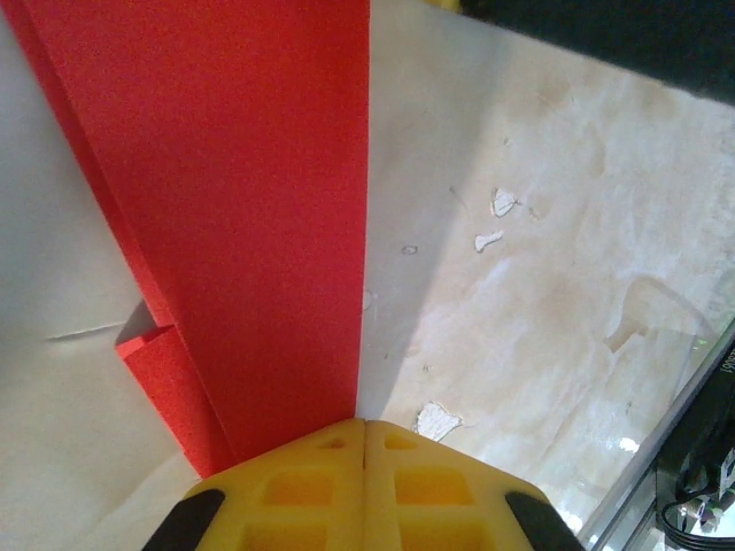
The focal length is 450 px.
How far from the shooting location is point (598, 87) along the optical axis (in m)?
0.126

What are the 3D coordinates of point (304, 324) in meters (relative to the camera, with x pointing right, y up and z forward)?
(-0.010, -0.008, 0.079)

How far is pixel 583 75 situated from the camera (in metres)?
0.121

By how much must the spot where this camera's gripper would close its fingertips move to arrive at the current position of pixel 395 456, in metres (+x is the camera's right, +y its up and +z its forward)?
(0.005, 0.005, -0.019)

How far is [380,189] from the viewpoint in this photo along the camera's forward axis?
8.7 cm

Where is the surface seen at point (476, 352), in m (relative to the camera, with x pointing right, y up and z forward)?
(0.029, -0.019, 0.115)

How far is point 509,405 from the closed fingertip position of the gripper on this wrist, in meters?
0.055

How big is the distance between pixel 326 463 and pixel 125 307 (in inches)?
1.54

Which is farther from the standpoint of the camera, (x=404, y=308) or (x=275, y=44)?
(x=404, y=308)

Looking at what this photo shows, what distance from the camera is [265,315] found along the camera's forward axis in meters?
0.074

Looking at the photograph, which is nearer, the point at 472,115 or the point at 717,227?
the point at 472,115

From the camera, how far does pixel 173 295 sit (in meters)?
0.065

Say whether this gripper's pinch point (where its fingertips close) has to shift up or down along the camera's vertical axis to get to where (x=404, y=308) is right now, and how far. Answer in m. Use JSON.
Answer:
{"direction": "up", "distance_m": 0.028}

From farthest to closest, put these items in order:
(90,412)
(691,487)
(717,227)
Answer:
(691,487)
(717,227)
(90,412)

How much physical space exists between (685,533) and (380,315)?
243 millimetres

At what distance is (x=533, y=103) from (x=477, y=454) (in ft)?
0.304

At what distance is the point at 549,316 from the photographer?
5.24 inches

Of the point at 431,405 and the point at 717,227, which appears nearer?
the point at 431,405

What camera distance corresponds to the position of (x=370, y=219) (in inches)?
3.42

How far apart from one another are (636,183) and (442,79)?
98mm

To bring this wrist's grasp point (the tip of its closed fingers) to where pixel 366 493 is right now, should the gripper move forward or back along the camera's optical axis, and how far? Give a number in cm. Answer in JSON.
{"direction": "back", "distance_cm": 3.0}

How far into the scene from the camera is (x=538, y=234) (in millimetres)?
122

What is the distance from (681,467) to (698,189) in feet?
0.438

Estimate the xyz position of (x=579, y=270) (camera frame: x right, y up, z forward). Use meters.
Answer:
(0.068, 0.003, 0.139)

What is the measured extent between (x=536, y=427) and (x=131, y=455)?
4.64 inches

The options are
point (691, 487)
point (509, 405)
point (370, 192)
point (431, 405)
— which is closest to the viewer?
point (370, 192)

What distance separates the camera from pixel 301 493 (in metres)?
0.073
